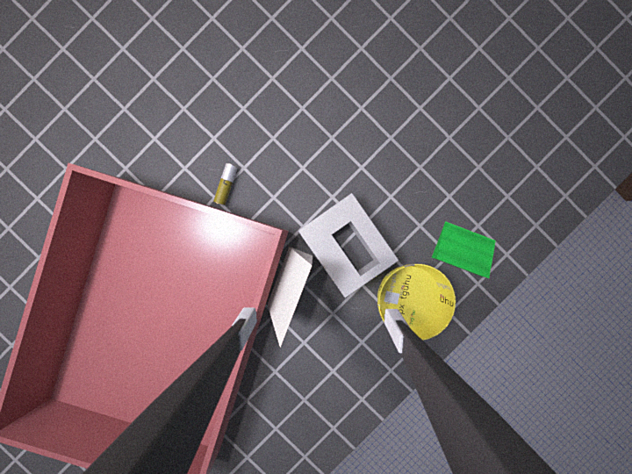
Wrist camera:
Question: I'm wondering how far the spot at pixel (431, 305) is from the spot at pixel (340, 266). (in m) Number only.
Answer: 0.13

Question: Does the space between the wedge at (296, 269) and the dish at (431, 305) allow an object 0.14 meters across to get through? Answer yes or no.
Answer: No.

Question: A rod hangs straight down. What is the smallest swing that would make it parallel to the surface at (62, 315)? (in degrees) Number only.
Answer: 0

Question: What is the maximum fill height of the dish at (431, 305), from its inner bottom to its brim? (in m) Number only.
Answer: 0.02

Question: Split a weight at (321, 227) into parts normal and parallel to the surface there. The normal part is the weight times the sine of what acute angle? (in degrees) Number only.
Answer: 90

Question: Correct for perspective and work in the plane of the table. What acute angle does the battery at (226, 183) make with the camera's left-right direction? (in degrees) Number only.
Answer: 71

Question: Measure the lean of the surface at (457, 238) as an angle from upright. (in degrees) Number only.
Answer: 76

